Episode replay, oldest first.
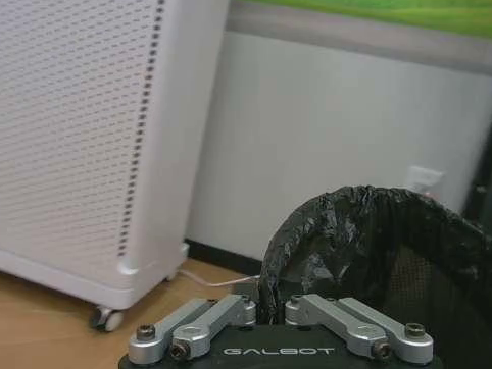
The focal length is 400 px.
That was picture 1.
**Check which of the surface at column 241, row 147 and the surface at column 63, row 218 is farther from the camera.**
surface at column 241, row 147

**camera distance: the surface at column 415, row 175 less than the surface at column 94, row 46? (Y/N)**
N.

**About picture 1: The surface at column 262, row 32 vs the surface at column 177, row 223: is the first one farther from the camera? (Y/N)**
Y.

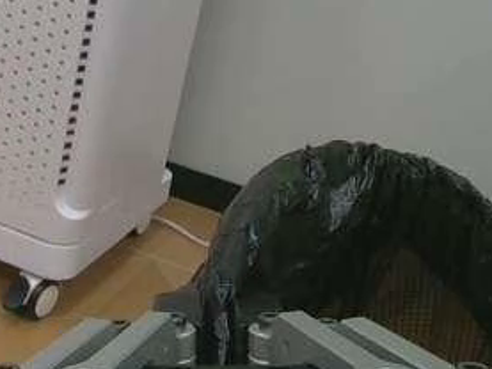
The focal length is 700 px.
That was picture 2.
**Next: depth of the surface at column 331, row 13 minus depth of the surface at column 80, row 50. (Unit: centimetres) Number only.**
40.2

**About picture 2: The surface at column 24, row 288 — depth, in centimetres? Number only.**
77.1

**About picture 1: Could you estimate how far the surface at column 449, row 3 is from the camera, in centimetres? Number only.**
101.1

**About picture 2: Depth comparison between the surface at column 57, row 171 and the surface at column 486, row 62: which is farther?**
surface at column 486, row 62

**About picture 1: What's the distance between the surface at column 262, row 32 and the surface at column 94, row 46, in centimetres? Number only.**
54.3

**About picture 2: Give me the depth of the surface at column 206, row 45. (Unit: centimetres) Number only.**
115.7

